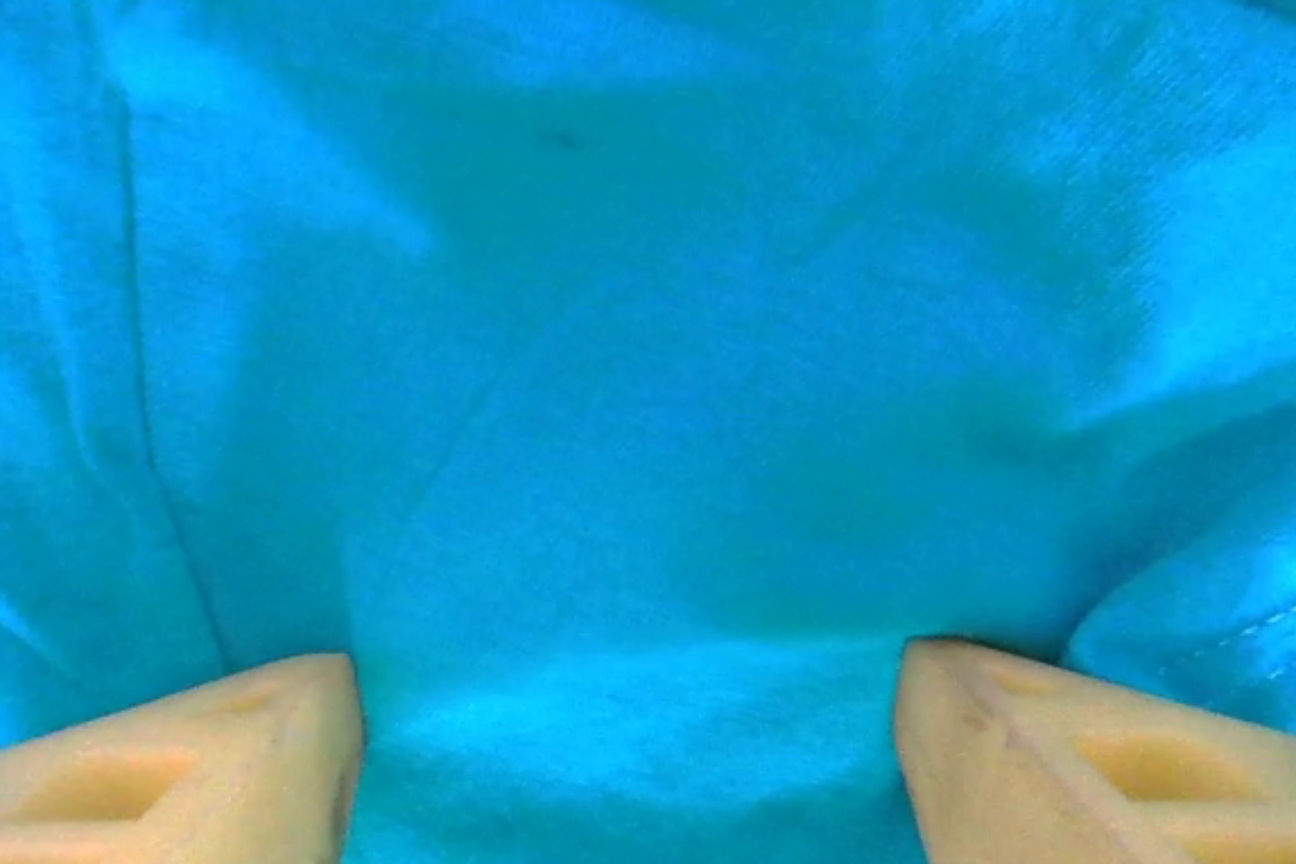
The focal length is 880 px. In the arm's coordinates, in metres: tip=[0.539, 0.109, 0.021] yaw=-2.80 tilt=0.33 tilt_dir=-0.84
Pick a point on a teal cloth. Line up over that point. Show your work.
Teal cloth: at (609, 268)
Going straight down, the gripper lands at: (629, 687)
Offset right in the picture ≈ 0.000 m
Offset up in the picture ≈ 0.045 m
Picture right, in the arm's axes = (cos(yaw), sin(yaw)) = (cos(-2.80), sin(-2.80)) = (-0.942, -0.335)
Picture up, in the arm's axes = (-sin(yaw), cos(yaw)) = (0.335, -0.942)
Move = offset right * picture right + offset up * picture up = 0.000 * (-0.942, -0.335) + 0.045 * (0.335, -0.942) = (0.015, -0.042) m
New position = tip + move = (0.539, 0.109) + (0.015, -0.042) = (0.554, 0.067) m
Distance to move = sqrt(0.015^2 + (-0.042)^2) = 0.045 m
Lined up before moving (within 0.02 m)? 0.045 >= 0.02, so no
